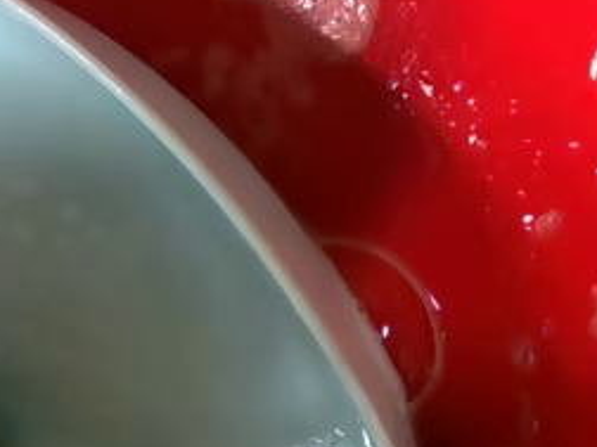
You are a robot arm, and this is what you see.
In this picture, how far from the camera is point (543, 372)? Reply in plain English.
86 mm, roughly.

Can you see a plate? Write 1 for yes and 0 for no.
1

